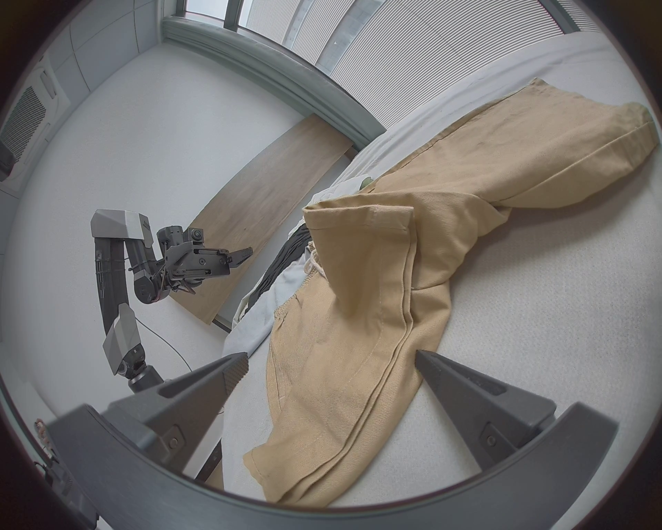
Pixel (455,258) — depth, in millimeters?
82 mm

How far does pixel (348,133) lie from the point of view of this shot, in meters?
1.100 m

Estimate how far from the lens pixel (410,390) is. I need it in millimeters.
78 mm

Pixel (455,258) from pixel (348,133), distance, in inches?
54.8 in

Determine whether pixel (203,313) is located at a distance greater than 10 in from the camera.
Yep

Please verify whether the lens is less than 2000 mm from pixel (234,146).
Yep

